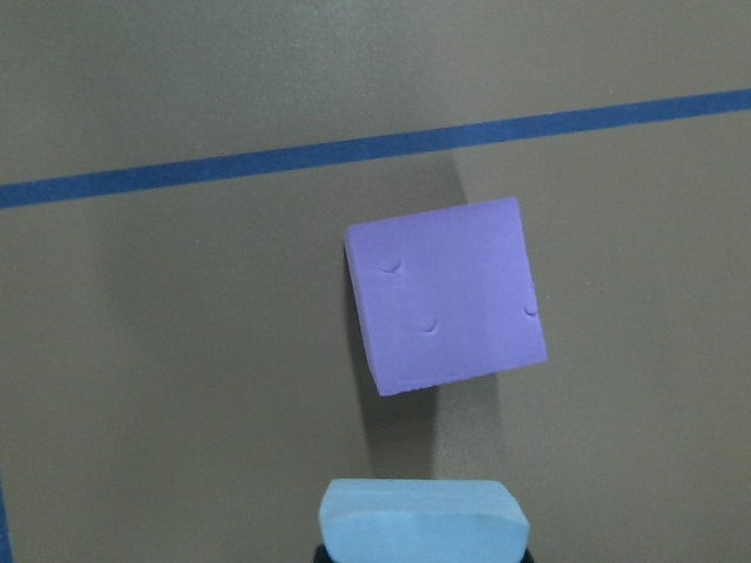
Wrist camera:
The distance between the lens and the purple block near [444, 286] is 18.9 cm.
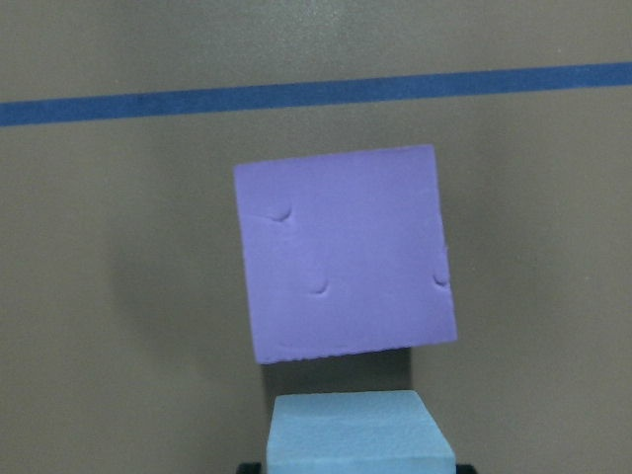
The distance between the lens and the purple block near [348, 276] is 13.7 cm.
